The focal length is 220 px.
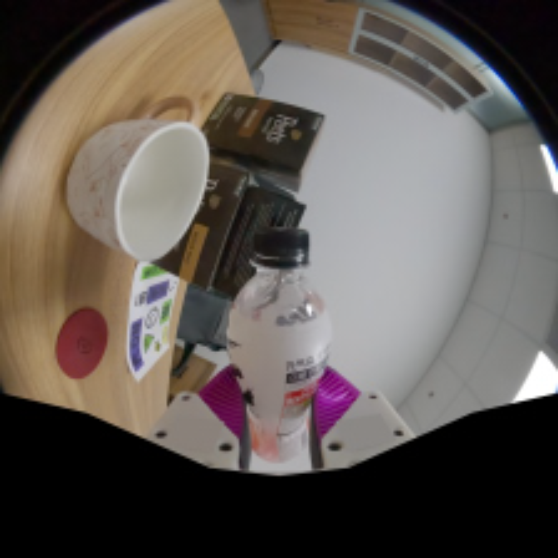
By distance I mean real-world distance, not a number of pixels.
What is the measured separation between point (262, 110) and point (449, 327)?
2.206 meters

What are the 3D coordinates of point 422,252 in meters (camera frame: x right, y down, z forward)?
(1.120, -0.199, 1.434)

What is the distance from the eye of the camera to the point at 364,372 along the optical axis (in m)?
1.676

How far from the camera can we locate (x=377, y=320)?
1570mm

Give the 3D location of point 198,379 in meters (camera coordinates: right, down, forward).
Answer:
(-0.471, 0.588, 1.101)

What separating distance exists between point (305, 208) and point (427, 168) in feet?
5.820

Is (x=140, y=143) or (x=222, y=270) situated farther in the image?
(x=222, y=270)

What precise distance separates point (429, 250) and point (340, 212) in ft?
2.658

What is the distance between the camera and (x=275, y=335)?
9.0cm

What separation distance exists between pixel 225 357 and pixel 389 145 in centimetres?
215.8

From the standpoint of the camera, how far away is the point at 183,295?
413 millimetres

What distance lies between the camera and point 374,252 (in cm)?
146.9

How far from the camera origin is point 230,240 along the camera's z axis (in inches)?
9.62

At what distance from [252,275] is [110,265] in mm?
164

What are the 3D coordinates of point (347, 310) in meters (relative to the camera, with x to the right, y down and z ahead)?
(0.510, 0.239, 1.569)

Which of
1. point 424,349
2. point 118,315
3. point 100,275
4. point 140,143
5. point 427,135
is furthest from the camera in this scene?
point 424,349

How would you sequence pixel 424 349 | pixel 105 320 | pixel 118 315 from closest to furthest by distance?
pixel 105 320, pixel 118 315, pixel 424 349

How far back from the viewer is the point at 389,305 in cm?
153.9

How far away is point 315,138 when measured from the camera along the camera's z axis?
0.222 m

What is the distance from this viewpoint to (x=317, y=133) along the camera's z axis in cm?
22.1

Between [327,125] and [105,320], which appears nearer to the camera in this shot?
[105,320]

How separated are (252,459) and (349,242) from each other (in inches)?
66.15
